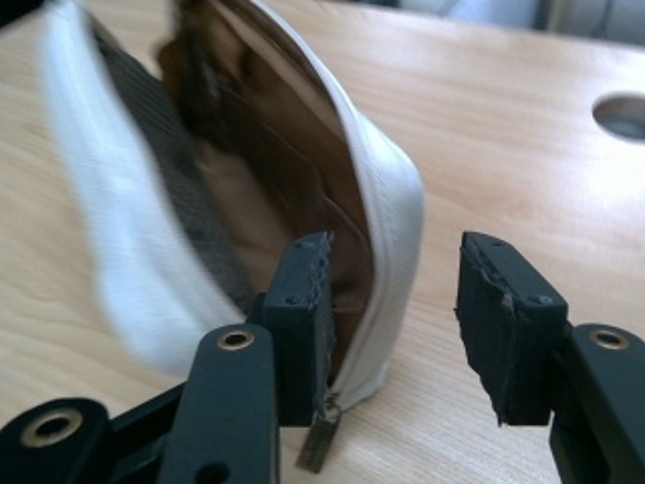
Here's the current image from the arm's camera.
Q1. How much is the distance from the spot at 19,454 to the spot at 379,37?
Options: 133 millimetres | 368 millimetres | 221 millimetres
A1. 368 millimetres

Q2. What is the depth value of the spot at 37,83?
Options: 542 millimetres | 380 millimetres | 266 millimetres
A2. 380 millimetres

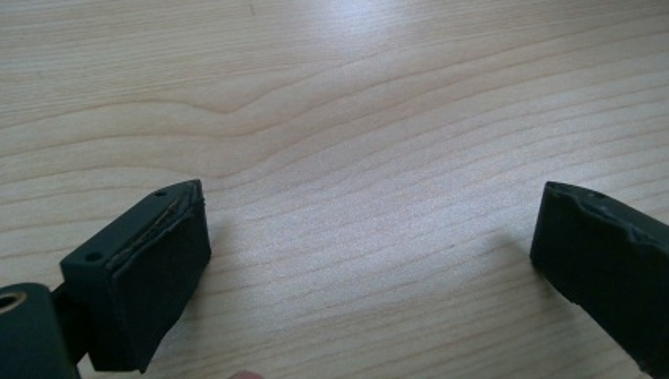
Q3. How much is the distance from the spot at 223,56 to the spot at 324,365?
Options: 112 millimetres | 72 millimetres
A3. 112 millimetres

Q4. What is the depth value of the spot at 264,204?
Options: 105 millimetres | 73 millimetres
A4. 105 millimetres

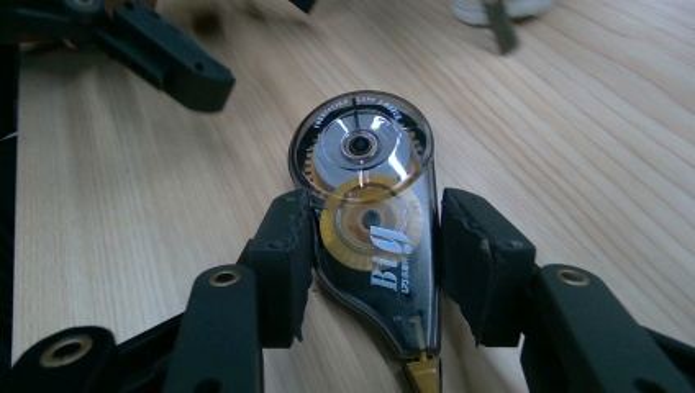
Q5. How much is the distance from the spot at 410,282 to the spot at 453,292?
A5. 10 millimetres

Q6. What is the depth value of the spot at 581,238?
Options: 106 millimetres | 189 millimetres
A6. 106 millimetres

